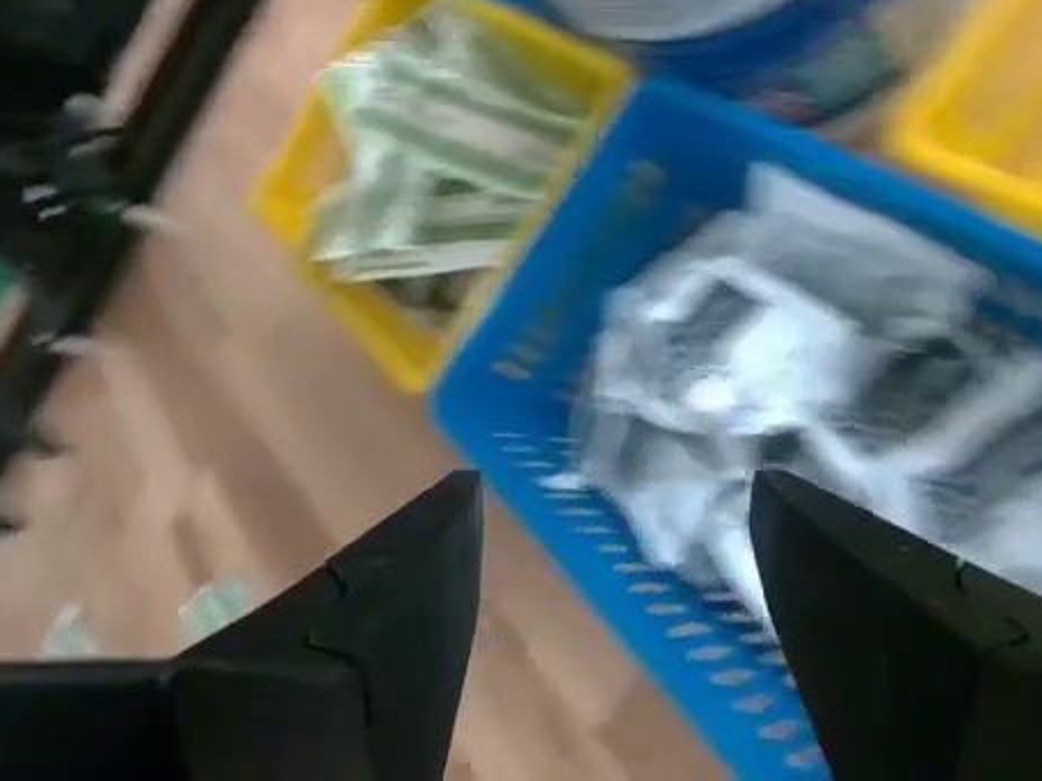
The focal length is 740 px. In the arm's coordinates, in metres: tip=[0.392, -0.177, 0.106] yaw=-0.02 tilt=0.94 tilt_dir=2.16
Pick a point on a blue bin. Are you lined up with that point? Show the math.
Blue bin: at (567, 350)
Where the gripper would land if it went straight down: (865, 563)
Gap right in the picture ≈ -0.070 m
Gap up in the picture ≈ 0.066 m
Picture right, in the arm's axes = (cos(yaw), sin(yaw)) = (cos(-0.02), sin(-0.02)) = (1.000, -0.020)
Picture up, in the arm's axes = (-sin(yaw), cos(yaw)) = (0.020, 1.000)
Move = gap right * picture right + gap up * picture up = -0.070 * (1.000, -0.020) + 0.066 * (0.020, 1.000) = (-0.069, 0.067) m
Target = tip + move = (0.392, -0.177) + (-0.069, 0.067) = (0.323, -0.110) m
Length of the move = sqrt((-0.069)^2 + 0.067^2) = 0.096 m
Lined up (within 0.02 m)? 0.096 >= 0.02, so no
